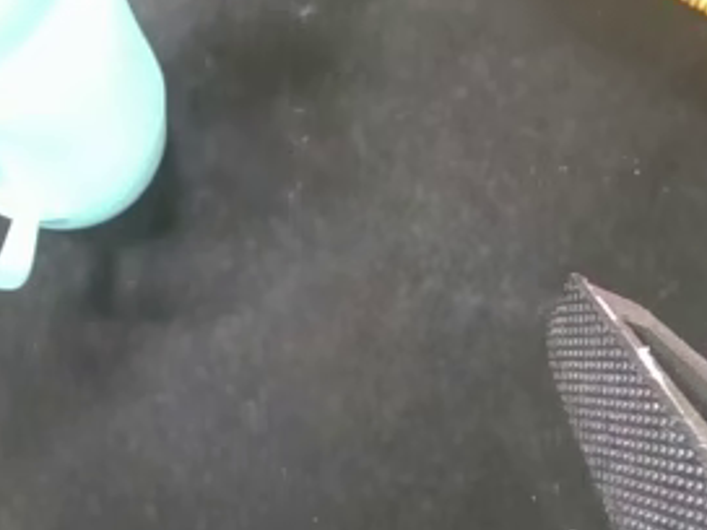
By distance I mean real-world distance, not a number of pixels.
The straight-line distance between the spot at (601, 68) and the spot at (14, 89) is 173 mm.
The depth of the spot at (557, 138) is 271 mm.
The straight-line distance between the spot at (557, 138) and the spot at (417, 263) is 55 mm.
The spot at (601, 68) has a depth from the camera of 278 mm.
